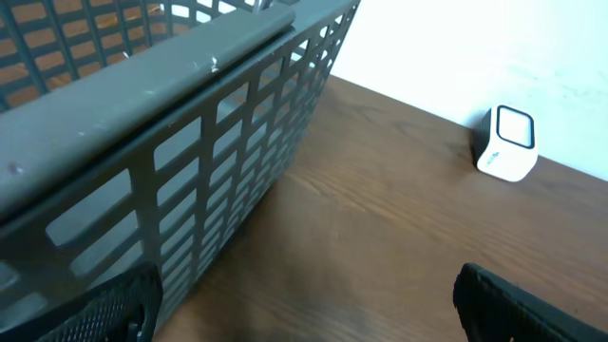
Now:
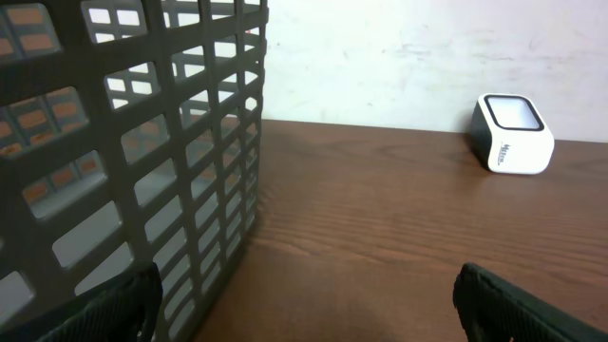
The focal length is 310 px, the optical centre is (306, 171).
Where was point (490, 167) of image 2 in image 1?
[478, 166]
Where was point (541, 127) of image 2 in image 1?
[531, 146]
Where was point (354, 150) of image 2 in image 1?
[375, 118]
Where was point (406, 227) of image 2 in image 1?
[395, 193]
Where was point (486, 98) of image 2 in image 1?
[499, 107]
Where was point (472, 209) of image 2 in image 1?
[450, 195]
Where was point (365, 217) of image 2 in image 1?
[367, 177]
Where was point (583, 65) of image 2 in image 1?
[594, 103]
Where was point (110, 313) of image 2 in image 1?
on the gripper
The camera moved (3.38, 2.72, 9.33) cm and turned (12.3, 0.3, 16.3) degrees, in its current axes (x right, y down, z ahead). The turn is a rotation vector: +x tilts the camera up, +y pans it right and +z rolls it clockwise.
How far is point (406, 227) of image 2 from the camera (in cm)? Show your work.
In image 1: (395, 193)
Lens distortion: small
Without the rotation = (395, 193) rotated by (-12.3, -0.3, -16.3) degrees = (408, 234)
Shift in y = 234 − 227 = 7 px, too small to triangulate
Estimated depth ≈ 35.4 cm
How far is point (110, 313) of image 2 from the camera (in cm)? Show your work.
In image 1: it moves with the camera, so can't triangulate
Estimated depth ≈ 7.2 cm
